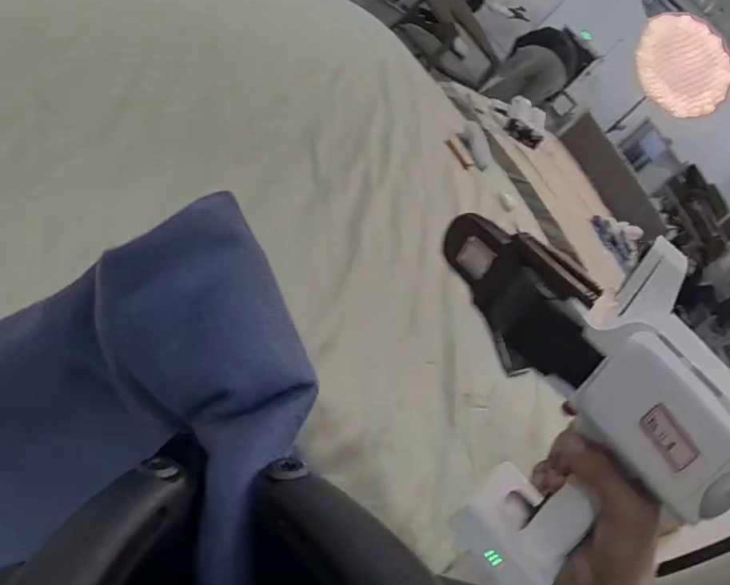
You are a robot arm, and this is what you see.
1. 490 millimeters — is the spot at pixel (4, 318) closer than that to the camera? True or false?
true
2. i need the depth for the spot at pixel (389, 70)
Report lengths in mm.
932 millimeters
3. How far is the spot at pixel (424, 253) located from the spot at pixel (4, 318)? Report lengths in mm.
482 millimeters
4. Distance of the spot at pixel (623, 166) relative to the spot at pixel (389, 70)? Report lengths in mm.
2995 millimeters
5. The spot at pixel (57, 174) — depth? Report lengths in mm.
271 millimeters
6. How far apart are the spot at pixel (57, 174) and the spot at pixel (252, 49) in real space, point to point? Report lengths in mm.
404 millimeters
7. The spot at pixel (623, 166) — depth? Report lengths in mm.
3144 millimeters
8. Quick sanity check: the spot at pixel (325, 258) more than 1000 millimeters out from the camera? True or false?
false
